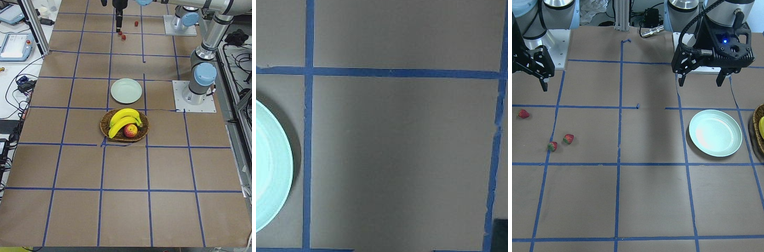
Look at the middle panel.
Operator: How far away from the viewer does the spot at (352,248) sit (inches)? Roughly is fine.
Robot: 21 inches
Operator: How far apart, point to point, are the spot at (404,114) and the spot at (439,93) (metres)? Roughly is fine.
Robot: 0.05 metres
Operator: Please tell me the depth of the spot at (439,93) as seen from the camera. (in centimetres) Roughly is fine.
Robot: 50 centimetres
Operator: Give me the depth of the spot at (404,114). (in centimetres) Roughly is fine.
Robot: 50 centimetres
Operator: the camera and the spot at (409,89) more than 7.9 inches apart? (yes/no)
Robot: yes
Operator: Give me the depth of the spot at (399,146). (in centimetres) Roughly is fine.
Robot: 51 centimetres
